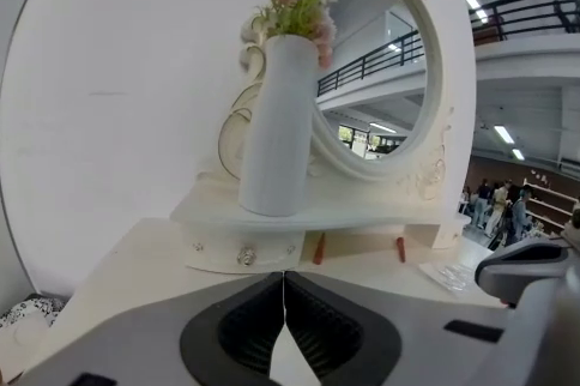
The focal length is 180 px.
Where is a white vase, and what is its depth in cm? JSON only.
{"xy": [278, 138], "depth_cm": 21.5}
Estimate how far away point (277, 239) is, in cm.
24.0
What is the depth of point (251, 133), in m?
0.223
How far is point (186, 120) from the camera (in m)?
0.292
